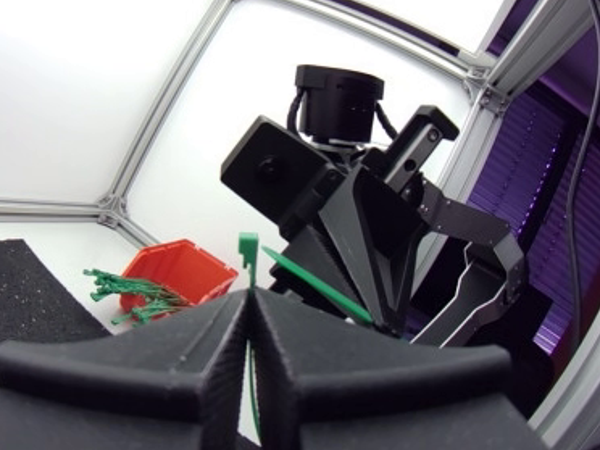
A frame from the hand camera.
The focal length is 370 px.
<question>Checking: how far is the spot at column 363, row 223 from my camera right now? A rough figure will do.</question>
<answer>15 centimetres.</answer>
<question>Compare the spot at column 445, row 183 with the spot at column 557, row 166: which one is closer to the camera?</question>
<answer>The spot at column 445, row 183.</answer>
<question>Looking at this photo, what's the depth of the spot at column 15, row 60? A rough figure will do.</question>
<answer>45 centimetres.</answer>
<question>How far into the scene is the spot at column 539, row 308, counting from the camera? A rough figure will do.</question>
<answer>156 centimetres.</answer>
<question>How much distance separates the camera from the spot at column 526, row 234? A rough figure will do.</question>
<answer>227 centimetres.</answer>
<question>Does the spot at column 471, row 10 lie beyond 26 centimetres of the camera?</question>
<answer>Yes.</answer>
